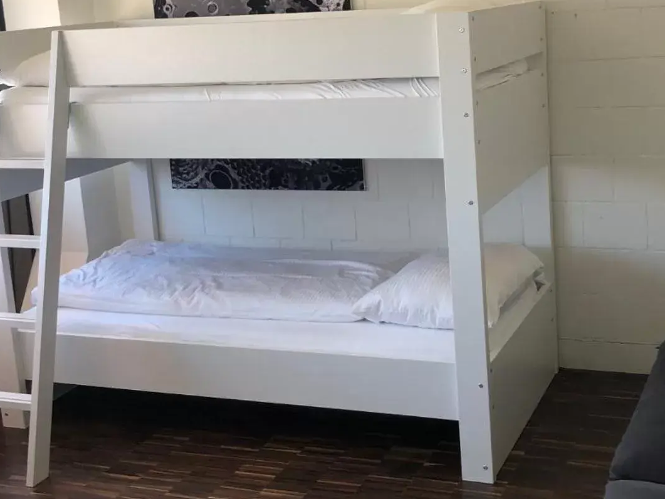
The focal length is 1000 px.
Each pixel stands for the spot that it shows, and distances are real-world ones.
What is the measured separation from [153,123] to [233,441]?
1.13 m

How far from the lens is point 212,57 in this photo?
3135 mm

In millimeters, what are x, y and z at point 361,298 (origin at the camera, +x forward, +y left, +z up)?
(3445, -101, -167)

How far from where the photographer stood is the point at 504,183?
10.5 feet

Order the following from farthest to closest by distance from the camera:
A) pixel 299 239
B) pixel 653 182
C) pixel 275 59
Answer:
pixel 299 239, pixel 653 182, pixel 275 59

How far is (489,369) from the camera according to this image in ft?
10.0

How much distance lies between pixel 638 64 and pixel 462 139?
103cm

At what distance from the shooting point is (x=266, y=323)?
11.6 ft

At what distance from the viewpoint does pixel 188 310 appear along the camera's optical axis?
3.67 m

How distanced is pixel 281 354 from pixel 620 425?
118 cm

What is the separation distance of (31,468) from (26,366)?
592 mm

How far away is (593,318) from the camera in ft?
12.6

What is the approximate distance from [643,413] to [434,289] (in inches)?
37.3

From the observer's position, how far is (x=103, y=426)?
3.79 m

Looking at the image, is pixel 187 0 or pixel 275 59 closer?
pixel 275 59

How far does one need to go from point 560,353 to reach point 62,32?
2203 millimetres

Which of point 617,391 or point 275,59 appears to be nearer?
point 275,59

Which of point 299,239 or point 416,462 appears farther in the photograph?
point 299,239

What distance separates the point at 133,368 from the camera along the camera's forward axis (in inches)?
142

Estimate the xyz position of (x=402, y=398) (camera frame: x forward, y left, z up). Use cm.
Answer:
(320, -23, -47)

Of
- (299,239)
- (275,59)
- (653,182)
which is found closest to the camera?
(275,59)

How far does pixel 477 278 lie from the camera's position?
3020 millimetres

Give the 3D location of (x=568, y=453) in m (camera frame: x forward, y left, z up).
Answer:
(3.24, -0.77, -0.66)
